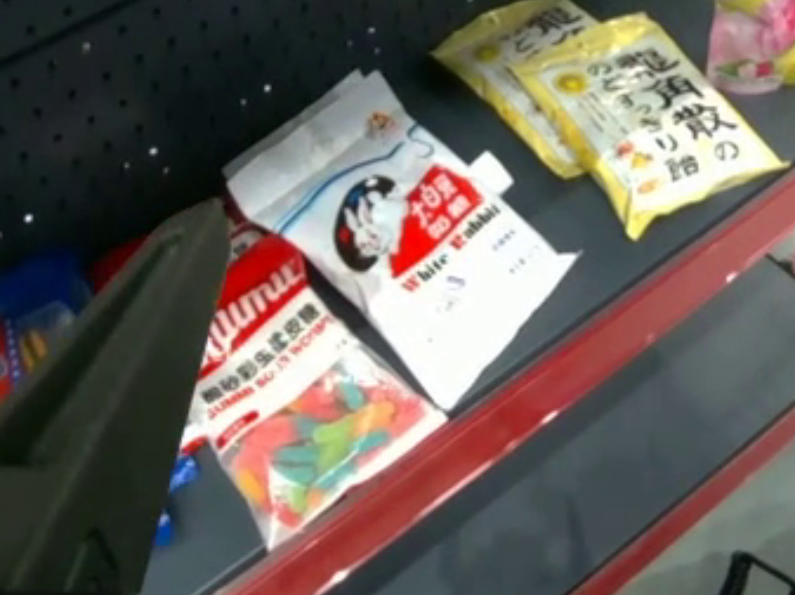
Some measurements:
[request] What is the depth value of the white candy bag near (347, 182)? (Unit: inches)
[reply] 21.2 inches
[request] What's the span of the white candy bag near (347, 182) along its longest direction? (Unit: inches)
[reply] 8.7 inches
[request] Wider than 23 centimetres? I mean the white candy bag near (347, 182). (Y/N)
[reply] N
